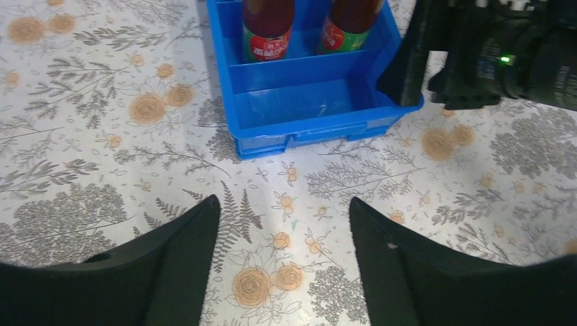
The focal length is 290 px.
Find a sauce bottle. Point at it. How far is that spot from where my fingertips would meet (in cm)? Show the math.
Where the fingertips would meet: pixel (285, 203), depth ≈ 14.9 cm
Sauce bottle: pixel (267, 13), depth ≈ 27.2 cm
Forward = object depth - fingertip depth = 27.2 - 14.9 = 12.3 cm
Right of the fingertips ≈ -1.9 cm
Down from the fingertips ≈ -16.1 cm
Distance = sqrt(forward^2 + right^2 + down^2) = sqrt(12.3^2 + (-1.9)^2 + (-16.1)^2) = 20.3 cm
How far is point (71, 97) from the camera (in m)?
0.339
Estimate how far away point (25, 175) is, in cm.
30.9
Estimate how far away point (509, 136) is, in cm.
39.8
